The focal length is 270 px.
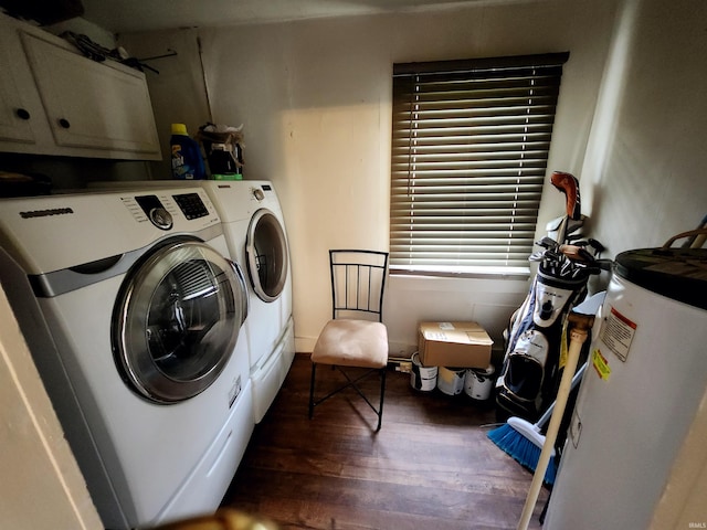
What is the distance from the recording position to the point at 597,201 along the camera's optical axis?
1.32m

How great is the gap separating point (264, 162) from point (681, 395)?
1.87 metres

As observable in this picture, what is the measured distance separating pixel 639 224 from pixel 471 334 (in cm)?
89

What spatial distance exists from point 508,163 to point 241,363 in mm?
1730

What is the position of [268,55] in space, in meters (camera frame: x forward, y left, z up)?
(1.51, 0.48, 1.19)

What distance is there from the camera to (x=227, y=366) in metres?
1.04

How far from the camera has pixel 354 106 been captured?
1528mm

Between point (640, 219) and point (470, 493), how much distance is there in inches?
52.2

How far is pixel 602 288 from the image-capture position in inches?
48.5

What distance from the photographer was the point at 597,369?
648 mm

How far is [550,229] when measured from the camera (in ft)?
4.44

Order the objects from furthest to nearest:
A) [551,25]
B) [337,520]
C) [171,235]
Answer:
[551,25]
[337,520]
[171,235]

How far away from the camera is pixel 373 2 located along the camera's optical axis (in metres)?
1.33

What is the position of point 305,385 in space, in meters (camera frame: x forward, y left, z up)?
(1.72, 0.31, -0.78)

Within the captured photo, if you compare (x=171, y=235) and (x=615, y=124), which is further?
(x=615, y=124)

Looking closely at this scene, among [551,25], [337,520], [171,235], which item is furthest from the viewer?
[551,25]

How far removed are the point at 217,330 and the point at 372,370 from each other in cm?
114

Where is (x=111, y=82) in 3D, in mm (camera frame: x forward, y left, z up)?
(1291, 1179, 889)

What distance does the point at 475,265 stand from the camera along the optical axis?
67.8 inches

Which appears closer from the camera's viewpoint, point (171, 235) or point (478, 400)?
point (171, 235)

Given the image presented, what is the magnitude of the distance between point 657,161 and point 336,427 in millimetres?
1821

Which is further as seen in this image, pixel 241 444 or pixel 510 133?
pixel 510 133

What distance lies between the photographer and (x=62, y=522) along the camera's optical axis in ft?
1.13
